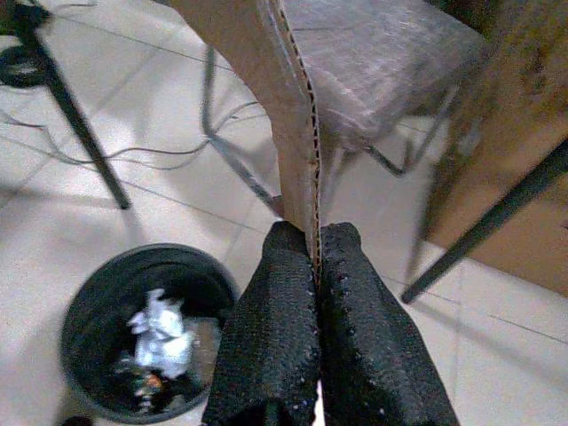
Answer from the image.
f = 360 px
Q: What's the depth of the bin located at <98, 284> in this frame?
[1] 28.5 cm
[2] 15.4 cm
[3] 52.8 cm
A: [3] 52.8 cm
Q: How far apart are the bin located at <98, 284> and the spot at <228, 286> in real space, point to point?
[1] 19.0 cm
[2] 35.7 cm
A: [1] 19.0 cm
Q: How far would I have to move to get from the spot at <97, 249> to the spot at <93, 392> in a straight line?
[1] 38.9 cm
[2] 27.6 cm
[3] 19.6 cm
A: [1] 38.9 cm
Q: Q: distance between the spot at <350, 34> and the spot at <537, 97>?
[1] 31.8 cm
[2] 62.5 cm
A: [1] 31.8 cm
Q: camera to the spot at <537, 97> distance pls
[1] 57.6 cm
[2] 30.6 cm
[3] 16.2 cm
[4] 8.6 cm
A: [1] 57.6 cm
